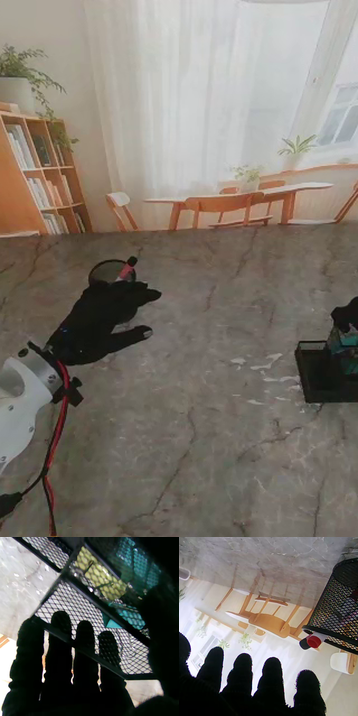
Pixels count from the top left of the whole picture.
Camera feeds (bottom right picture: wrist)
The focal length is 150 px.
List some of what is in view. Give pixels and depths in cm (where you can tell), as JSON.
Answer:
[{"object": "round black mesh pen cup", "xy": [356, 606]}, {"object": "red-capped marker", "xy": [313, 640], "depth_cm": 18.7}]

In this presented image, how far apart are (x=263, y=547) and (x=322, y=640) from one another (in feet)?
0.558

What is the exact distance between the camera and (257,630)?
20.69 inches

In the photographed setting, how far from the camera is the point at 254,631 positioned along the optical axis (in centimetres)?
52.8

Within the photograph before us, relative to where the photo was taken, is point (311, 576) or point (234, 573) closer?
point (311, 576)

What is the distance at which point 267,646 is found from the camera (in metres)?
0.480

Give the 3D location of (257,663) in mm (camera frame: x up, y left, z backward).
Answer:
(-117, 35, -464)

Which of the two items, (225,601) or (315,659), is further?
(225,601)

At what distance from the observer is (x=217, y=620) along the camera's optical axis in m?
0.669

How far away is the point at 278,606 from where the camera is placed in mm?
545

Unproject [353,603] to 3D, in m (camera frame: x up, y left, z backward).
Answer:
(0.027, -0.098, -0.199)

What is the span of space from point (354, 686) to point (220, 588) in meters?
0.671

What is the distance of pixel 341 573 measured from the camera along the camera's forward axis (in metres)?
0.220

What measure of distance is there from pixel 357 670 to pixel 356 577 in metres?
0.254

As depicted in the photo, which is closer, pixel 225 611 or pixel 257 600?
pixel 257 600

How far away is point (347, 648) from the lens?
0.249 meters

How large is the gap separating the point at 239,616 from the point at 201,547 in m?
0.314

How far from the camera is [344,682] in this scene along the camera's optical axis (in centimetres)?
37.8
